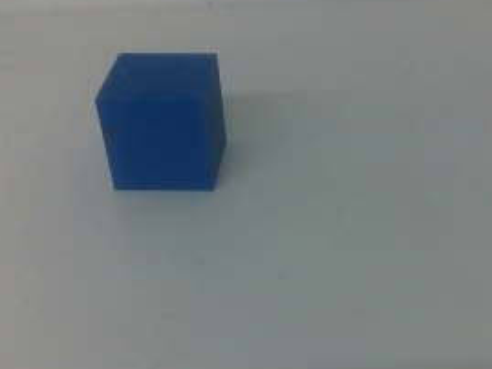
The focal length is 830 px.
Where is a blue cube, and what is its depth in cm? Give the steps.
Location: (158, 99)
Edges: (160, 53), (160, 189)
Size in the image = 189 - 53 = 136 px
Physical size ≈ 6.5 cm
Depth = focal length · physical size / size in the image = 830 · 6.5 / 136 = 39.7 cm
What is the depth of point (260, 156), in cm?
42.6
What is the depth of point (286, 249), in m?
0.362
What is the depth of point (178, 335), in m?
0.319
